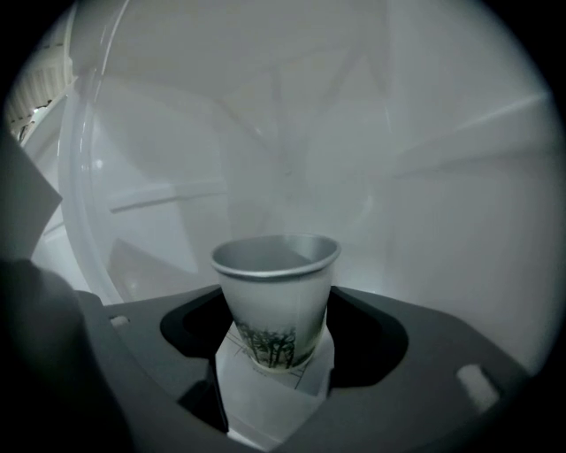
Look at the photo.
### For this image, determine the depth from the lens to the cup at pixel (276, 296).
approximately 0.049 m

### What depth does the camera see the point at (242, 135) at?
approximately 0.153 m

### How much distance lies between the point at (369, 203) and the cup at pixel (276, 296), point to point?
approximately 0.128 m

